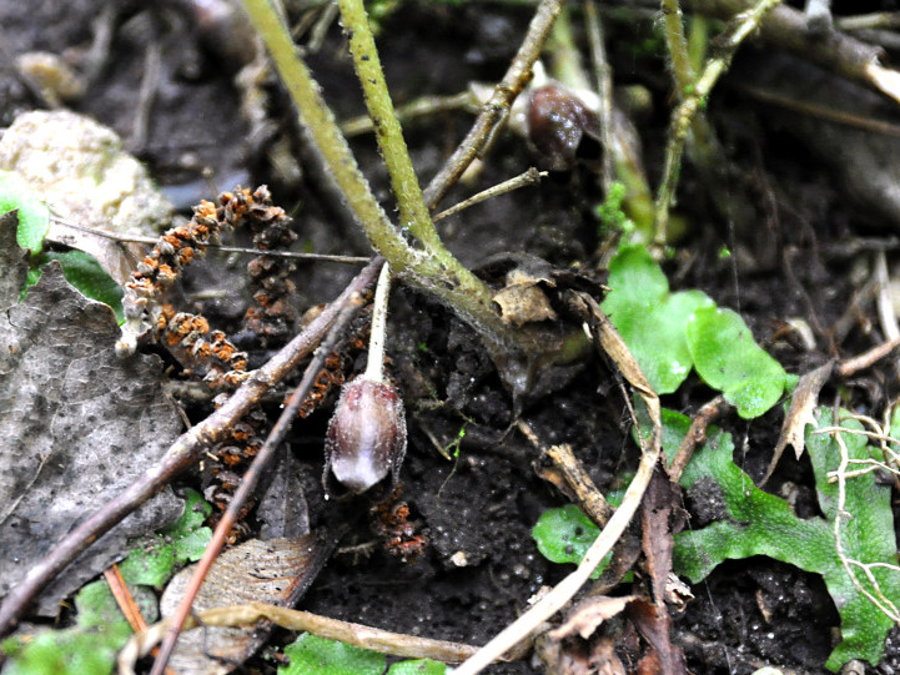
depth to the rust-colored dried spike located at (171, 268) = 0.134 m
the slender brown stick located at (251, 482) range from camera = 0.118 m
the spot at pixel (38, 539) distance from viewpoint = 0.122 m
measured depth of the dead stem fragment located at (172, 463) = 0.122 m
